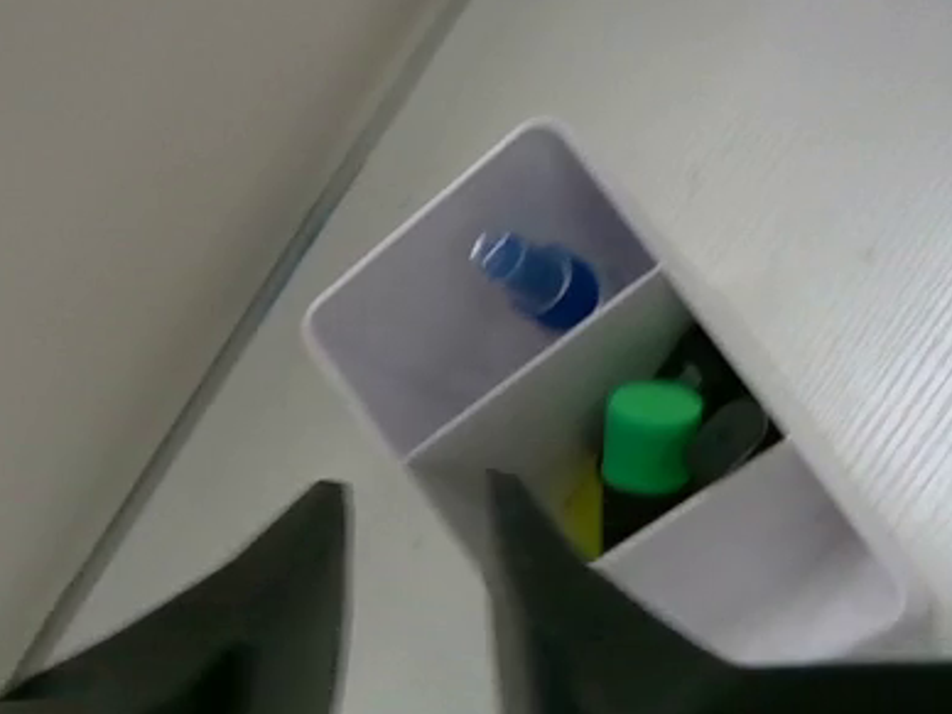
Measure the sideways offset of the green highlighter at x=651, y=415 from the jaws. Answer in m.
right 0.058 m

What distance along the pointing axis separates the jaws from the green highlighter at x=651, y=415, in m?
about 0.075 m

